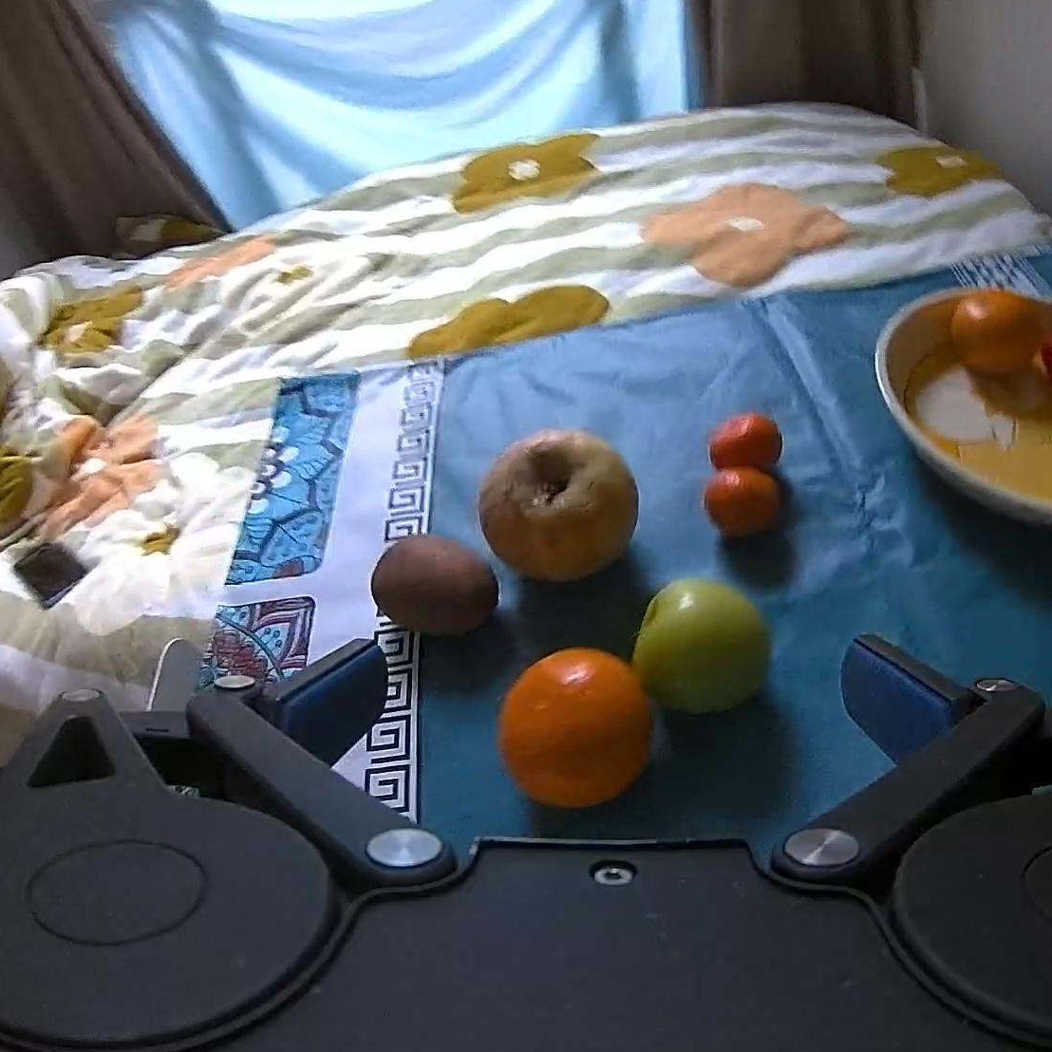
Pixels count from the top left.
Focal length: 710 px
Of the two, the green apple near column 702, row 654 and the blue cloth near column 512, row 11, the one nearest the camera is the green apple.
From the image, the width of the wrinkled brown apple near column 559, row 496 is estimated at 7 cm.
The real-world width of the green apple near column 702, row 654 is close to 5 cm.
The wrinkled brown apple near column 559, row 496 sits 31 cm from the camera.
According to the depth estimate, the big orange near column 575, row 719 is 24 cm from the camera.
